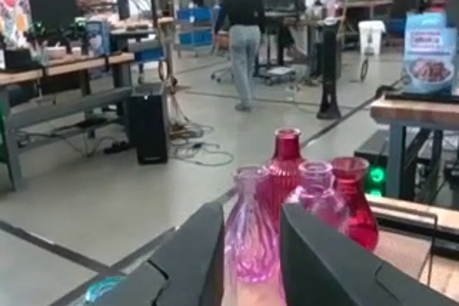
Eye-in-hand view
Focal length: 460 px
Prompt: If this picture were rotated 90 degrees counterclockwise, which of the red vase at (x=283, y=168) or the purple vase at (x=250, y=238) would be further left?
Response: The red vase

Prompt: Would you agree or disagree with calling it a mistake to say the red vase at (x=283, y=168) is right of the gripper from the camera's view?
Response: Disagree

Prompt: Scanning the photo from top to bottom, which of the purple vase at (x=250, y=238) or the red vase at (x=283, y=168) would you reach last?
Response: The purple vase

